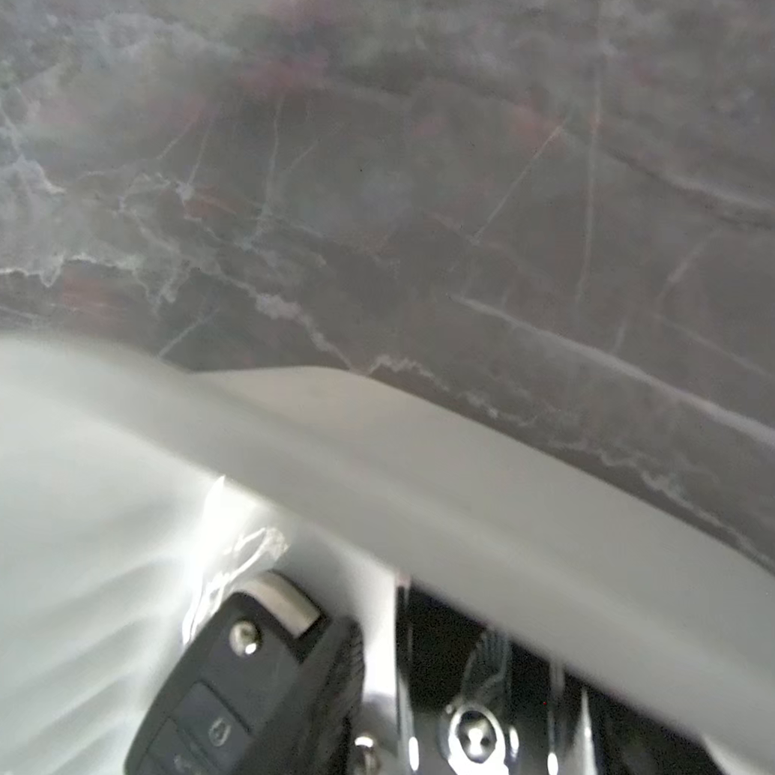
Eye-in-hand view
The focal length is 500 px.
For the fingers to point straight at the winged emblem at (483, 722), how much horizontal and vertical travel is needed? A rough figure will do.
4 millimeters right and 3 millimeters down should do it.
